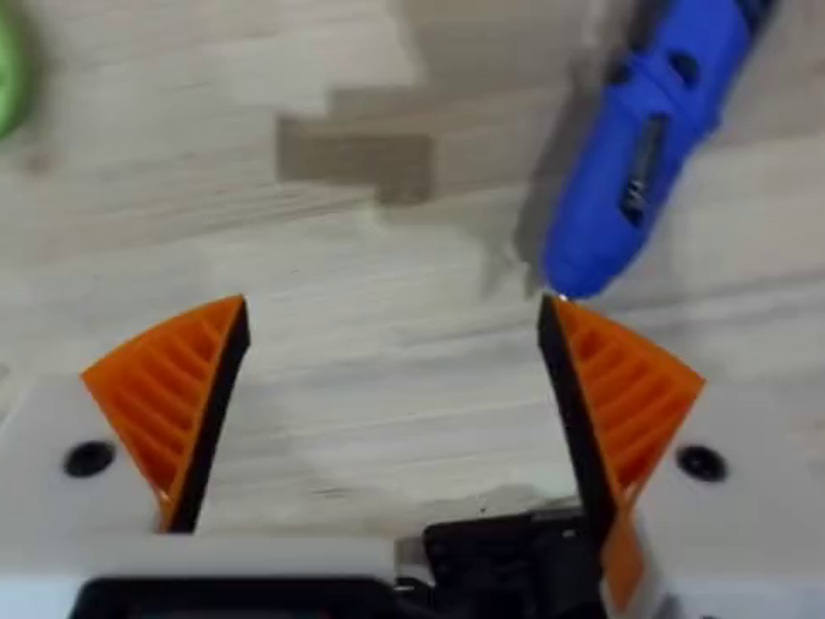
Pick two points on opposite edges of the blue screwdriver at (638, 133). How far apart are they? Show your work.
True size ≈ 4.4 cm
Opposite edges: (598, 114), (687, 156)
Size in the image = √((687 − 598)² + (156 − 114)²) = 98 px
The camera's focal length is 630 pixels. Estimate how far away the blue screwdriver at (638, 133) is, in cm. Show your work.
Depth = focal length × true size / size in the image = 630 × 4.4 / 98 = 28.3 cm
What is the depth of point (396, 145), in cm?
32.2
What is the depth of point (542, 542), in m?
0.425
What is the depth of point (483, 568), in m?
0.430
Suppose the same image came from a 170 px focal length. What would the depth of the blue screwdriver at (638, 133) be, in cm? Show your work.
Depth = focal length × true size / size in the image = 170 × 4.4 / 98 = 7.6 cm
